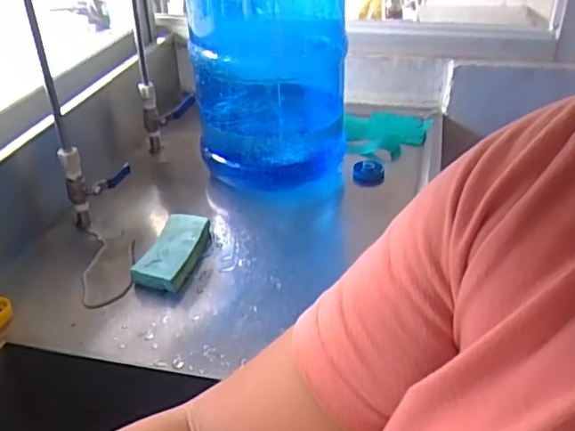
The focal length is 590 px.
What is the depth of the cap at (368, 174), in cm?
104.8
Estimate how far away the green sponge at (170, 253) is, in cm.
86.0
